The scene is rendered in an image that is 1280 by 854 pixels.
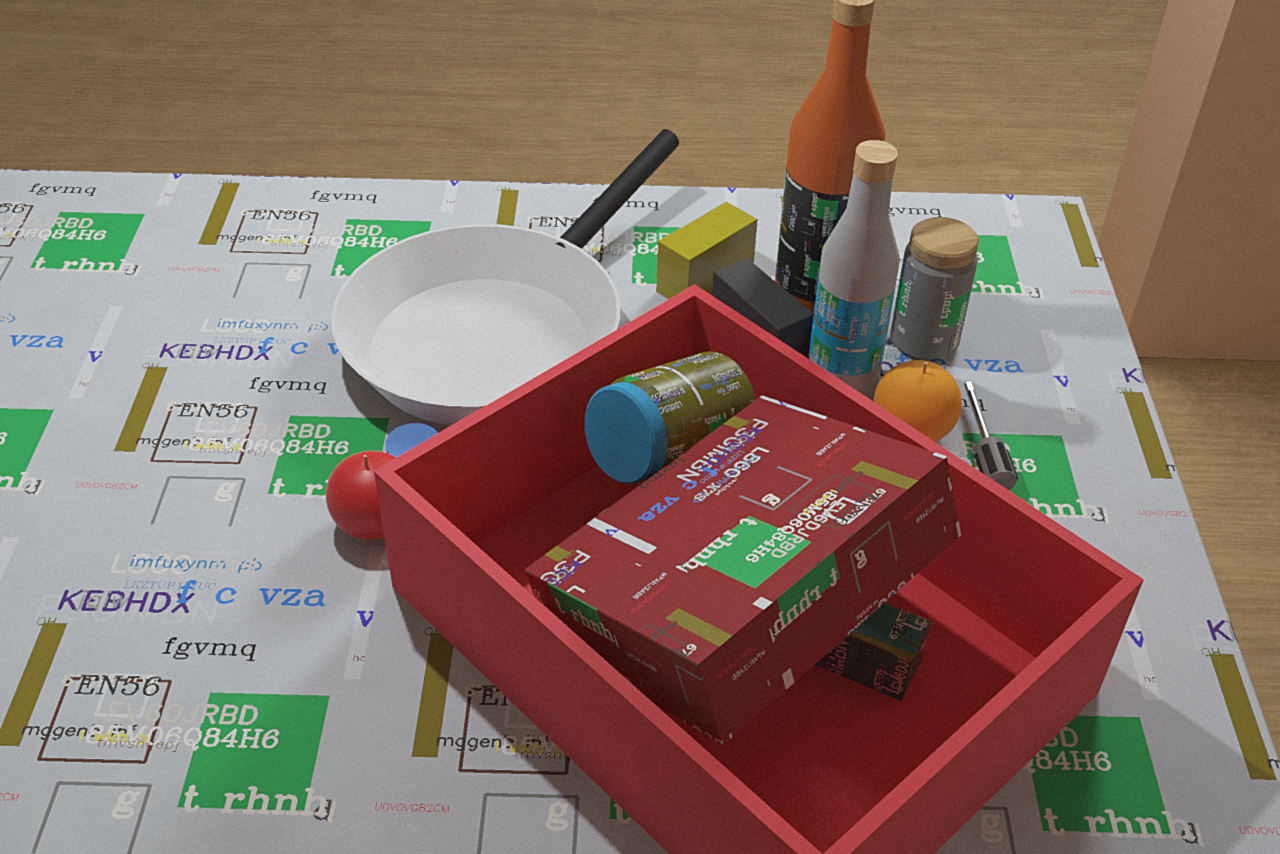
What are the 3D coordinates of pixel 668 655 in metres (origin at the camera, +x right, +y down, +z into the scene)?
(0.016, 0.129, 0.810)

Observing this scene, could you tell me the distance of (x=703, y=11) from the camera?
3328 millimetres

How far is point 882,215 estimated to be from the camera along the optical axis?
1063 mm

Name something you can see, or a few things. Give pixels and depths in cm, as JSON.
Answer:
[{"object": "screwdriver", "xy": [991, 449], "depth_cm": 111.4}, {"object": "pan", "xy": [482, 305], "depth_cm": 126.5}]

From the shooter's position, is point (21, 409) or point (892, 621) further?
point (21, 409)

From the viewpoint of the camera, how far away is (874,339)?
113.0 cm

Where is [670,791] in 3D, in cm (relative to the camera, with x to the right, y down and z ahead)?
(1.8, 21.4, 83.9)

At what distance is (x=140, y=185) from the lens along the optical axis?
1397 mm

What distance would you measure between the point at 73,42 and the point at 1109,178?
224.5cm

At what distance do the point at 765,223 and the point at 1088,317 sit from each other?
1.016 ft

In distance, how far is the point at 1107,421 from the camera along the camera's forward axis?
117.5 centimetres

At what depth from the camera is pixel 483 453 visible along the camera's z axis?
101.2cm

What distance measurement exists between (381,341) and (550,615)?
1.440 feet

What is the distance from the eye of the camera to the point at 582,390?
105.7 cm

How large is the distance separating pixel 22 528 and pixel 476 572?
397 mm

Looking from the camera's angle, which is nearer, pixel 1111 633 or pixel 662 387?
pixel 1111 633

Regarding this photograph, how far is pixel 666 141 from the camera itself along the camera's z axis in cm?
133.7

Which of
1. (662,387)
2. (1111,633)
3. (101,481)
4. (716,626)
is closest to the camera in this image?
(716,626)
